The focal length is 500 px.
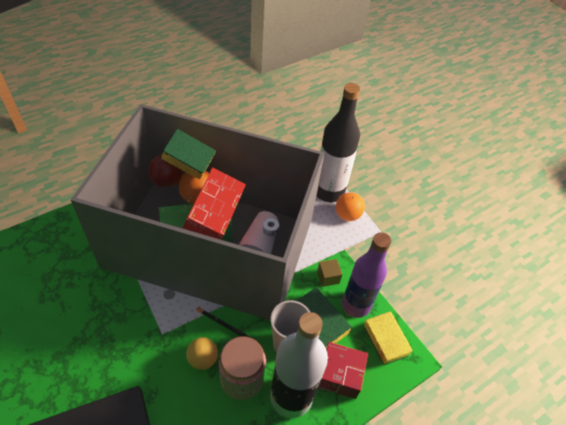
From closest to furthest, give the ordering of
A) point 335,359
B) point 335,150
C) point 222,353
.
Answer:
point 222,353
point 335,359
point 335,150

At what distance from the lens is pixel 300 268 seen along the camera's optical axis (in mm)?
1049

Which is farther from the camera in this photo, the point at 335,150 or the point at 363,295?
the point at 335,150

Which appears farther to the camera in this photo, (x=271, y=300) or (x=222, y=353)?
(x=271, y=300)

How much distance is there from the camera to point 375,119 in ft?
8.48

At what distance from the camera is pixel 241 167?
1046mm

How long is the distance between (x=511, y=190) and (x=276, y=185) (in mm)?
1690

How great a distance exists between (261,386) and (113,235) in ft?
1.23

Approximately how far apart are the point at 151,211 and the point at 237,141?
0.27 metres

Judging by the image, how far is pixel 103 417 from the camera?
2.745 feet

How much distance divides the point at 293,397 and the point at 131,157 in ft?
1.84

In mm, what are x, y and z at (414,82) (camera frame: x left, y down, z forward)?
(-733, -723, 2797)

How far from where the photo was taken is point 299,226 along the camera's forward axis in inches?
33.49

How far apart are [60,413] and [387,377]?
572 millimetres

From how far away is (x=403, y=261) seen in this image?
2067mm

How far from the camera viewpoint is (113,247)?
3.053ft

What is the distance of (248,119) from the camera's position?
252.3 cm

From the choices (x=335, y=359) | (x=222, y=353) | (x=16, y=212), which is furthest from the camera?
(x=16, y=212)

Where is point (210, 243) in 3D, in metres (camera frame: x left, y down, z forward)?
(0.118, 0.050, 0.818)

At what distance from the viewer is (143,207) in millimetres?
1114

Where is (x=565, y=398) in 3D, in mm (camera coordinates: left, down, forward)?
(-995, 656, 1764)

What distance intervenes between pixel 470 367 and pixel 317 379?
1.28 metres

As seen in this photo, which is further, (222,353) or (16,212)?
(16,212)
